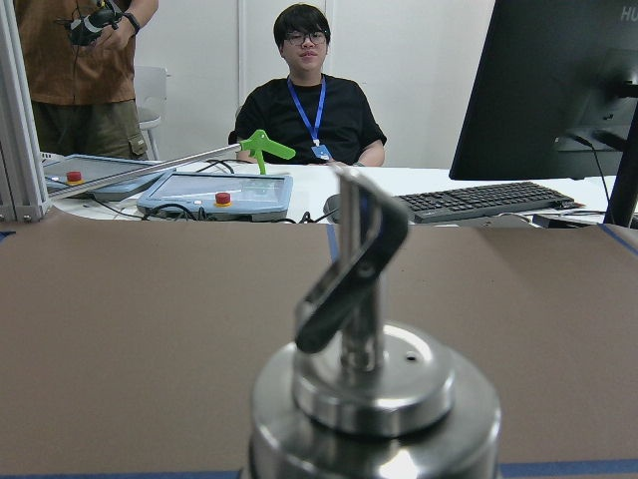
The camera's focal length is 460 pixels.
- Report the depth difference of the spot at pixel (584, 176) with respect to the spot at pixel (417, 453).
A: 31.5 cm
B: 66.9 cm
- B
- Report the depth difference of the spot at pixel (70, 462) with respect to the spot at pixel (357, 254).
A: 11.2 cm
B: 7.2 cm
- A
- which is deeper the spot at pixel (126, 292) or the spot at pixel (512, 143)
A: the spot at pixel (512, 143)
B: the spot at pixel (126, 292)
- A
